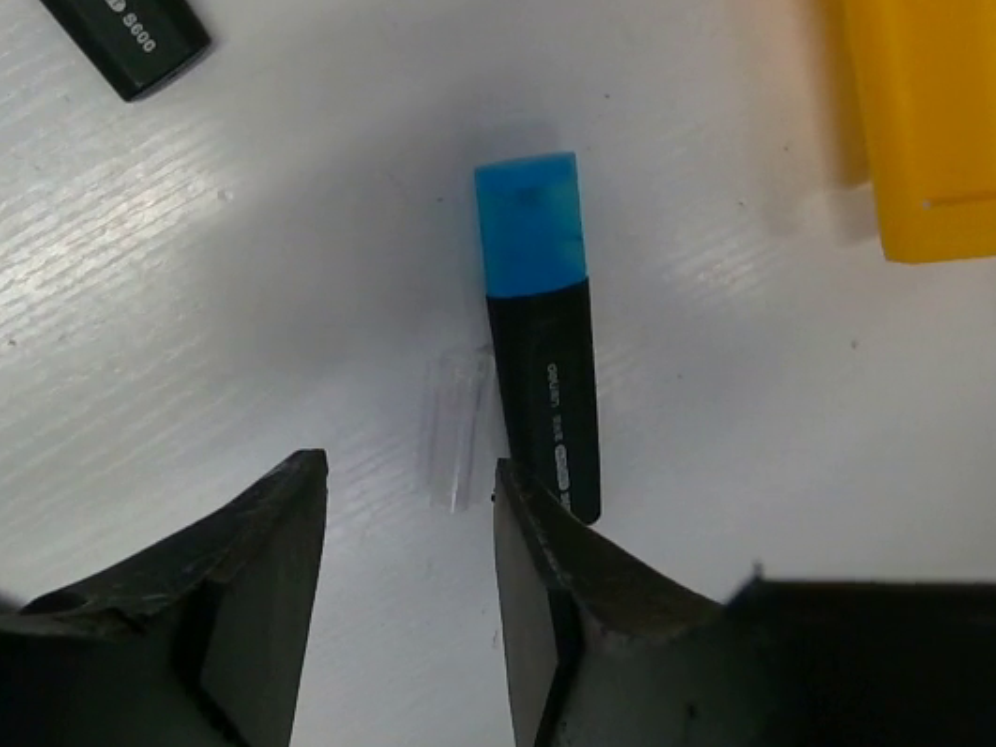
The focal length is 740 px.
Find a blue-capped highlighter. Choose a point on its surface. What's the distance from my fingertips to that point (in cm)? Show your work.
Where the fingertips would meet: at (405, 472), depth ≈ 14.9 cm
Blue-capped highlighter: at (529, 199), depth ≈ 18.0 cm
Ahead = object depth - fingertip depth = 18.0 - 14.9 = 3.1 cm
Right of the fingertips ≈ 2.9 cm
Down from the fingertips ≈ -6.3 cm
Total distance = sqrt(ahead^2 + right^2 + down^2) = sqrt(3.1^2 + 2.9^2 + (-6.3)^2) = 7.6 cm
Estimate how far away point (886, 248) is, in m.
0.193
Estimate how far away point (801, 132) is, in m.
0.205
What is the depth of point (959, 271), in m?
0.231
